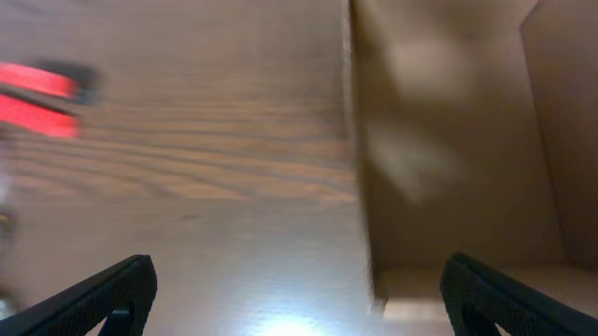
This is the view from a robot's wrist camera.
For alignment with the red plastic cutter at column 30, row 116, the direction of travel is left.
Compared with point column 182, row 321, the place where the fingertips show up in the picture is higher.
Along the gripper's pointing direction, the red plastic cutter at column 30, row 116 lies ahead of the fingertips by 24.0 centimetres.
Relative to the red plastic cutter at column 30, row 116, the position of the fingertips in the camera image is lower.
